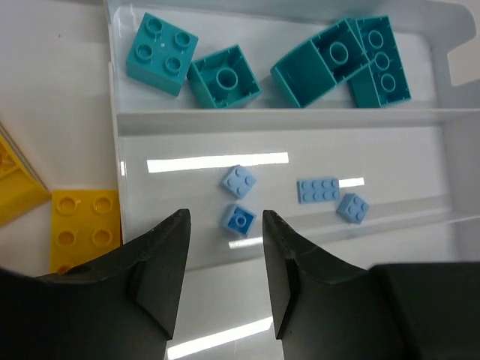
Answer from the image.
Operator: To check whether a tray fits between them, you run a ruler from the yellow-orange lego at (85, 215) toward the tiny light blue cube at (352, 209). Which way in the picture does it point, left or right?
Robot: Right
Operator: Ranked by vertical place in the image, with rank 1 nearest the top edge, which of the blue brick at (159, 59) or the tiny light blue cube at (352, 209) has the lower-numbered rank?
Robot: The blue brick
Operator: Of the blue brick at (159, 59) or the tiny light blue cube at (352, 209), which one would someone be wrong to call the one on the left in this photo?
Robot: The tiny light blue cube
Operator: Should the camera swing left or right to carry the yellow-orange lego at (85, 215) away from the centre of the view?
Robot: Right
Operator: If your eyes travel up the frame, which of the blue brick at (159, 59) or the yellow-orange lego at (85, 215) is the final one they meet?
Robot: The blue brick
